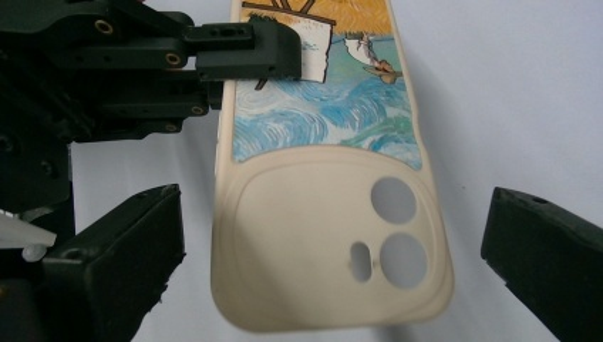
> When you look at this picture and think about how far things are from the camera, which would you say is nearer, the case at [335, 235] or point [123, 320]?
point [123, 320]
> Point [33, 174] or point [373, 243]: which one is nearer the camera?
point [373, 243]
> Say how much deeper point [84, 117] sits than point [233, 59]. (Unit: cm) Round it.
2 centimetres
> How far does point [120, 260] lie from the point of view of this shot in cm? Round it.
6 centimetres
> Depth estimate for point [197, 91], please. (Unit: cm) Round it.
14 centimetres
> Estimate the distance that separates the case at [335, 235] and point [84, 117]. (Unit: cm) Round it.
12 centimetres
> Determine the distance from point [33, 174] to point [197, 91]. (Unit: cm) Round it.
7 centimetres
